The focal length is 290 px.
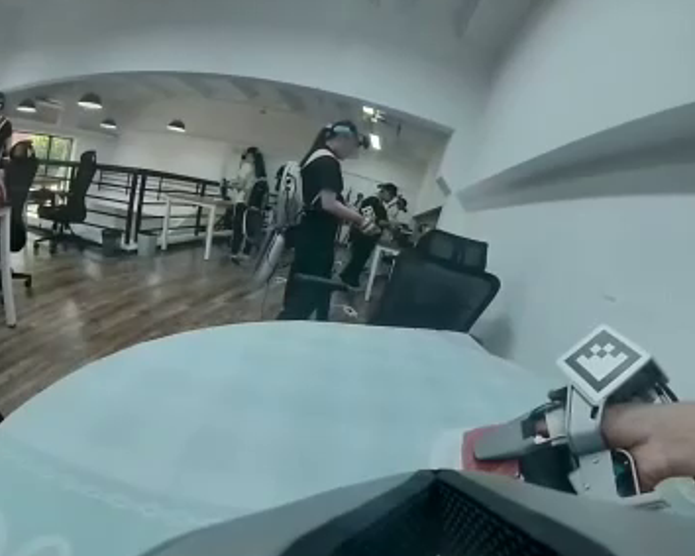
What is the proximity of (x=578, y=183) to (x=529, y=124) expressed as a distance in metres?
0.521

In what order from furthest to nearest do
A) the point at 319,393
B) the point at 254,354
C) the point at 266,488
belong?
the point at 254,354 → the point at 319,393 → the point at 266,488

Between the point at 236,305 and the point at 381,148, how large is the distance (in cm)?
428.1

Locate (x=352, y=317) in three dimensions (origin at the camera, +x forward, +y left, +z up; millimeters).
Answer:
(2872, -41, -374)

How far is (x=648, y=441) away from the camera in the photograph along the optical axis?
0.121 metres

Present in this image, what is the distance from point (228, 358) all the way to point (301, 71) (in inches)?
134.47

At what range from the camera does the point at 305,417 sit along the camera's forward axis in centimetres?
33.3

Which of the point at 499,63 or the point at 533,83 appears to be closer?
the point at 533,83

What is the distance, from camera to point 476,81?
2.714 m

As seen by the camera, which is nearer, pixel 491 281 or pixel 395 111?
pixel 491 281

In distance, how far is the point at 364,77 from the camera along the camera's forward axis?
113.22 inches

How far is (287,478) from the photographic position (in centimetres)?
24.2

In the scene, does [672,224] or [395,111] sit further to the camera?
[395,111]

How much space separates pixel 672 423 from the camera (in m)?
0.112

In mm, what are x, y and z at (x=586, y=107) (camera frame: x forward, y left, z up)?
(796, -797, 667)

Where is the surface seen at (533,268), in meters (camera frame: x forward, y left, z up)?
(1.216, -0.856, 0.072)

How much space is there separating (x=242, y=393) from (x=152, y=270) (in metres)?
3.465

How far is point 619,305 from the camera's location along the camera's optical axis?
625mm

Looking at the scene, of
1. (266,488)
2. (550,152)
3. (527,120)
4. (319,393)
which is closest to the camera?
(266,488)

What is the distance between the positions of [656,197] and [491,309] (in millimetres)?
1083

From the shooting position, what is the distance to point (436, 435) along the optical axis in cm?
33.2

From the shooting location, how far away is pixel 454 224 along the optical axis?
2.870 meters

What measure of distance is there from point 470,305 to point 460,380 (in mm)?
802
